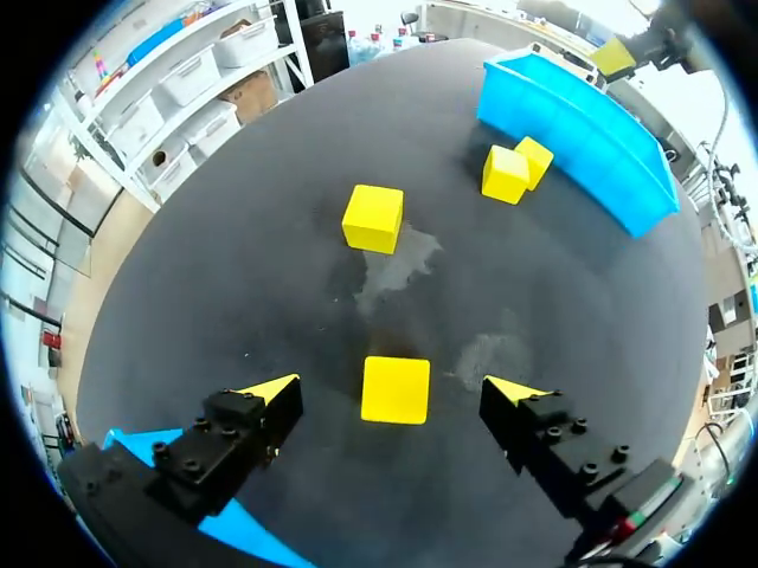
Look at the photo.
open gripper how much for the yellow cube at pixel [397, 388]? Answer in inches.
1.2in.
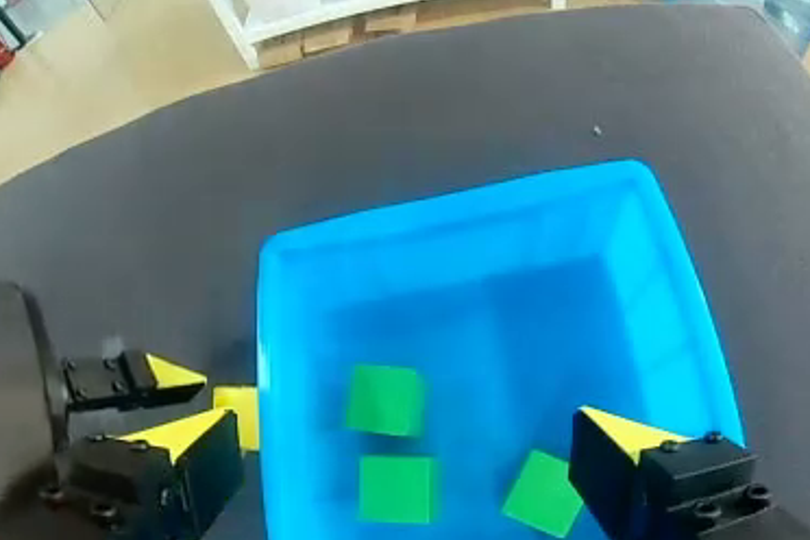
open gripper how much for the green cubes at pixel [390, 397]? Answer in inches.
1.3in.
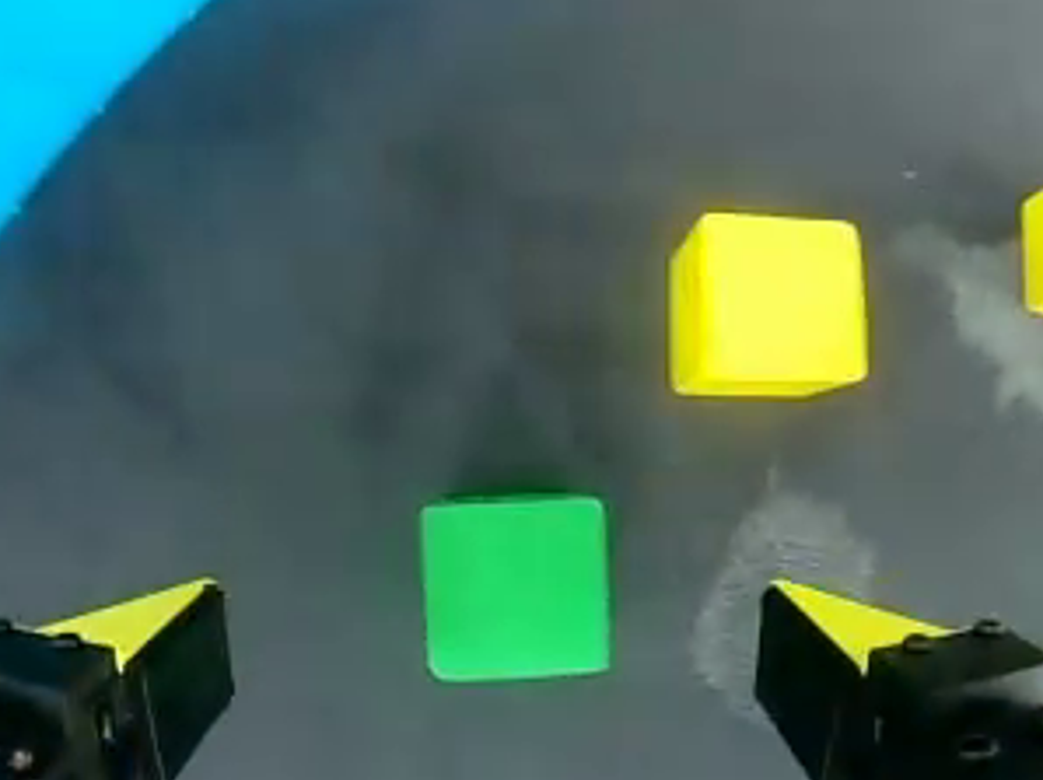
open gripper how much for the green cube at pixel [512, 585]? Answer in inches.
1.2in.
